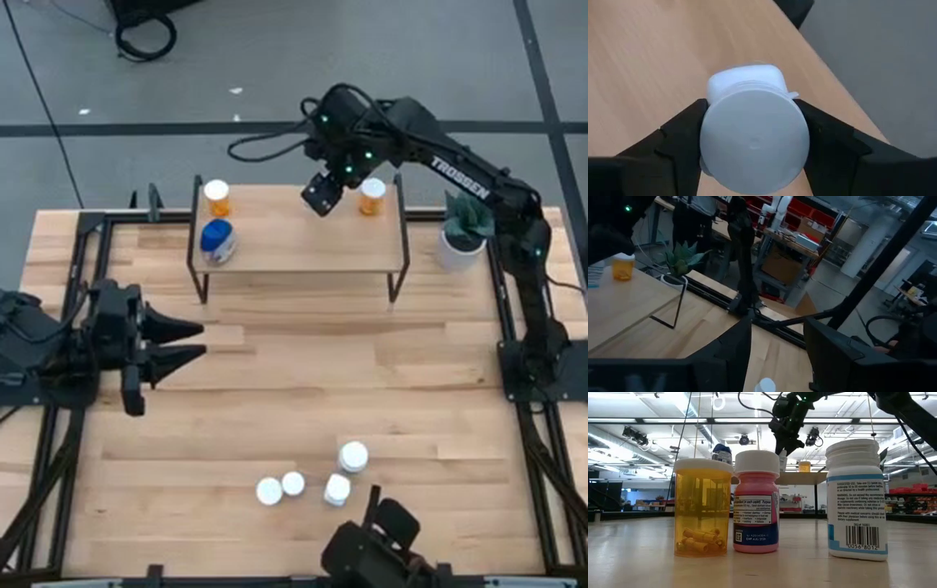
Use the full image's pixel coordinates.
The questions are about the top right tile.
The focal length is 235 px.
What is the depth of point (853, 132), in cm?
7.3
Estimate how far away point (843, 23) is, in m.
1.070
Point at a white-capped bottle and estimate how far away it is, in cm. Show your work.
Pixel: (754, 130)
Endpoints: (700, 129), (808, 129)
Apparent size = 808 - 700 = 108 px
Actual size ≈ 3.8 cm
Depth = focal length × actual size / apparent size = 235 × 3.8 / 108 = 8.3 cm
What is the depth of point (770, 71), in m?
0.107
